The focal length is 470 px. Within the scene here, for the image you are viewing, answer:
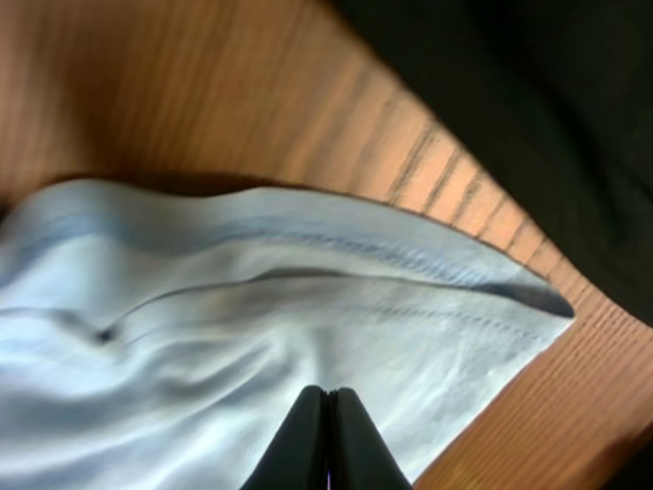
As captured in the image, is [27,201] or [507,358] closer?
[27,201]

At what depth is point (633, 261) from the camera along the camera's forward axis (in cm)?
14.1

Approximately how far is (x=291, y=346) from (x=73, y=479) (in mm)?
79

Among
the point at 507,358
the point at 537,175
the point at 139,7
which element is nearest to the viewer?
the point at 139,7

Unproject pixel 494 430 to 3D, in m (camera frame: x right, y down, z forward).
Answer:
(0.065, 0.071, 0.178)

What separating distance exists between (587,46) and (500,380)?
10.5 centimetres

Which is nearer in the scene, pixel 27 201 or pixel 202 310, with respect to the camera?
pixel 27 201

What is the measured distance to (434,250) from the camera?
0.420 feet

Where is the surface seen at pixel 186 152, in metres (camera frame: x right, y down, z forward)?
(-0.031, -0.021, 0.103)

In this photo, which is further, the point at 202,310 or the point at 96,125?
the point at 202,310

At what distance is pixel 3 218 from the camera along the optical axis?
0.10 meters

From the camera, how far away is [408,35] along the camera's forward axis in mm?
91

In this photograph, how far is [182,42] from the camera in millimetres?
92

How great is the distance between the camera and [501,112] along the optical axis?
0.339 ft

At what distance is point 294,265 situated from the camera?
0.400 feet

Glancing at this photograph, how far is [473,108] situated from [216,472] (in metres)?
0.13

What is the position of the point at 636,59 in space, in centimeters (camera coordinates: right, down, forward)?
(6.9, -4.1, 10.3)

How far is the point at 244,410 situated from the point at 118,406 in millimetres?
35

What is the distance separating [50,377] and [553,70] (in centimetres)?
14.3

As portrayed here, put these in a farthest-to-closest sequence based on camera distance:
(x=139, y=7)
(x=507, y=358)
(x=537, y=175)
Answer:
(x=507, y=358), (x=537, y=175), (x=139, y=7)

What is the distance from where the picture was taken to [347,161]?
0.11 m

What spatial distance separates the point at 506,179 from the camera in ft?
0.39

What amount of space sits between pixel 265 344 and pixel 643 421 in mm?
172
